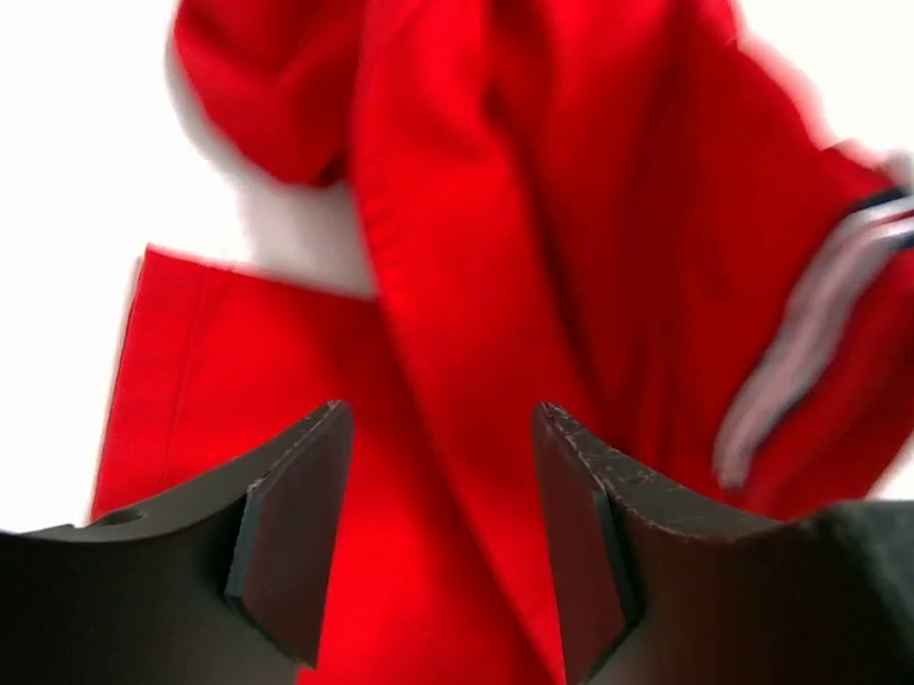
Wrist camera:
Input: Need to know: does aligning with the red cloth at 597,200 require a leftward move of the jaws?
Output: no
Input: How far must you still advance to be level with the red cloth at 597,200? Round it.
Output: about 10 cm
